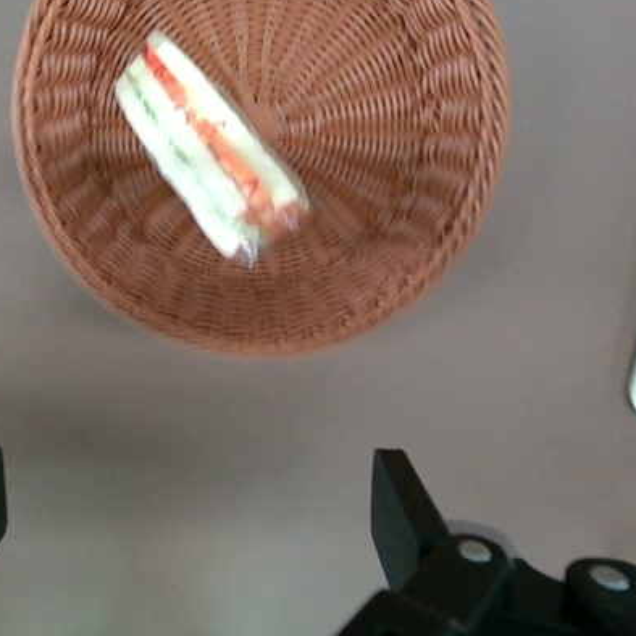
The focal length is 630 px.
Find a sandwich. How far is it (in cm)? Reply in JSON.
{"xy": [209, 150], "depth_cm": 32.9}
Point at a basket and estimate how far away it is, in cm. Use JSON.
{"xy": [428, 7], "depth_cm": 36.3}
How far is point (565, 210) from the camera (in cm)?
43.8
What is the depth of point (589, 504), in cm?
51.8
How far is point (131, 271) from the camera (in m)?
0.420
